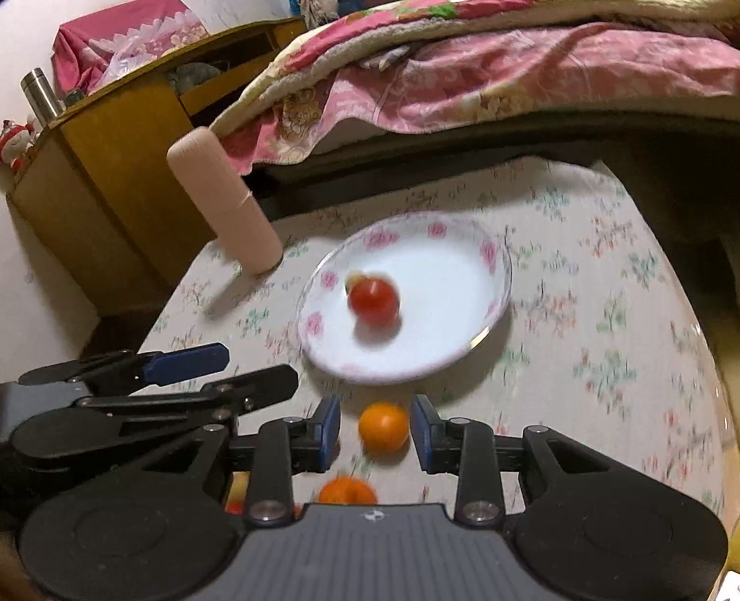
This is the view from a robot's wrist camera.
Measured from the camera, point (320, 58) is 0.347 meters away.
Between point (236, 389) and point (663, 334), the lens is nearest to point (236, 389).
Subtracting the depth of point (364, 270) from that of point (412, 200) gives 0.062 meters.
A string stretched from point (364, 270) to point (236, 389) would measure 0.226 meters.
Point (238, 316) sits 0.398 meters from the camera.
The z-distance from the camera to point (650, 377) is 0.190 meters.
